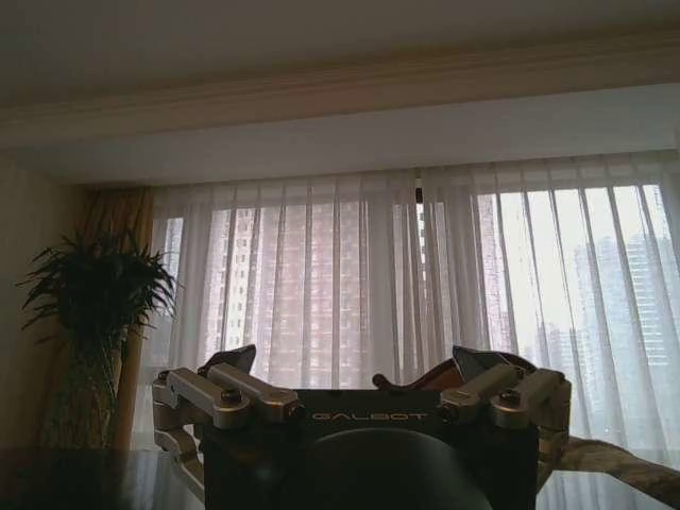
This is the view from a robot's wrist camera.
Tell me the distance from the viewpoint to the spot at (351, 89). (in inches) ~84.0 inches.
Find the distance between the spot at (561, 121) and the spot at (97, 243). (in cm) ~258.5 centimetres.
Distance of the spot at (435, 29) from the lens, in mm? ~1888 millimetres.
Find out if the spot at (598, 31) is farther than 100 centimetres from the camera Yes.
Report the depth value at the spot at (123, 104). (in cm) ~236.1 centimetres.
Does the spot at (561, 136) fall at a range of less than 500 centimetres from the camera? Yes.
